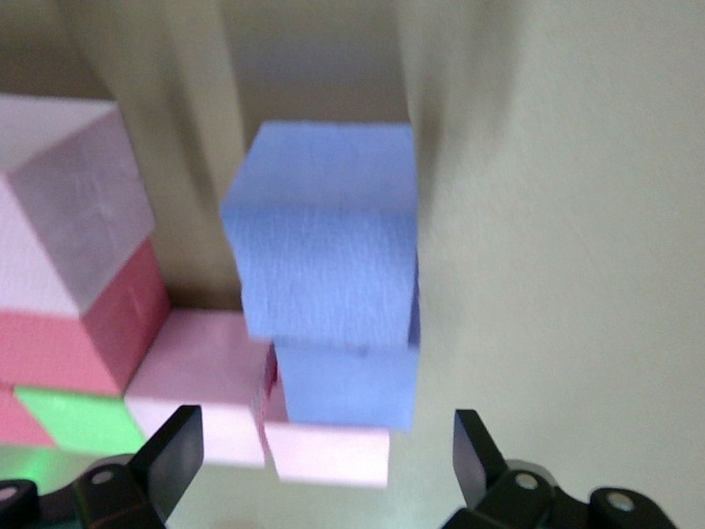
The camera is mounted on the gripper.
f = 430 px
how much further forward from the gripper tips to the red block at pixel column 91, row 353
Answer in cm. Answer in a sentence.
The forward distance from the fingertips along the gripper's axis to the red block at pixel column 91, row 353 is 2.0 cm.

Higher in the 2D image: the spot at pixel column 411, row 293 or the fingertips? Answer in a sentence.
In the 2D image, the spot at pixel column 411, row 293 appears higher than the fingertips.

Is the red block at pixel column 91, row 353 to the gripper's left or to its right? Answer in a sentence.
In this image, the red block at pixel column 91, row 353 sits on the gripper's left.

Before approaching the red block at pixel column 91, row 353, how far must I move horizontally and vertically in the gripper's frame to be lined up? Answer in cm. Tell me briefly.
Shift 10.3 cm left and 2.4 cm up.

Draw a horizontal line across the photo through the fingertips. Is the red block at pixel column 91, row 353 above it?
Yes.

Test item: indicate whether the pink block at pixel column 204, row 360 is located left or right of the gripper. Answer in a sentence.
Measured against the claw, the pink block at pixel column 204, row 360 lies left.

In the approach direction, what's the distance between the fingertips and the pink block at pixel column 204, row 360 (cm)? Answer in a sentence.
In the gripper's forward direction, the gap from the tips to the pink block at pixel column 204, row 360 measures 5.5 cm.

